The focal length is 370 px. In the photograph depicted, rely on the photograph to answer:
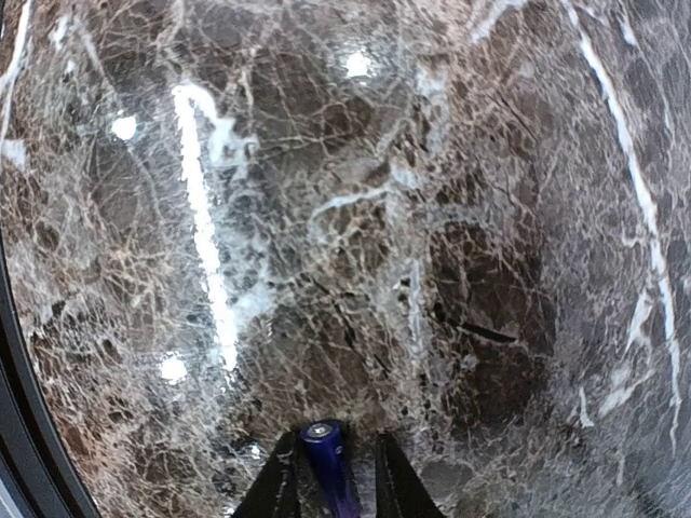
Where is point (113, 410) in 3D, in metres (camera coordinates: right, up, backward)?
(-0.068, -0.046, -0.094)

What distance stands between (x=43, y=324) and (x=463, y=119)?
5.37 inches

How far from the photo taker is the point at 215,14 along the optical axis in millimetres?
81

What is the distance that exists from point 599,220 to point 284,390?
10.2cm

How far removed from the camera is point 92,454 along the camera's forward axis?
0.315 feet

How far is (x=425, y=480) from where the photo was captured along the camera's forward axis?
0.098 meters

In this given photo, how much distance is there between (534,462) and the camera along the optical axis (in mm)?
98

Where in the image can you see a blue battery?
(322, 444)

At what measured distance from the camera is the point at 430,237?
89mm

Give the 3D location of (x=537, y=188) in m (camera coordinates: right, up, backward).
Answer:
(0.054, 0.019, -0.088)

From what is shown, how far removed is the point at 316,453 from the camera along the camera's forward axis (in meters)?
0.092

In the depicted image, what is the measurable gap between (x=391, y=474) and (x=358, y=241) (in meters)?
0.055

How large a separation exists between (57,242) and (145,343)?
0.041 metres

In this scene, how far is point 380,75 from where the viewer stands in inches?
3.31

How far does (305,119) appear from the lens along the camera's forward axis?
0.085 m
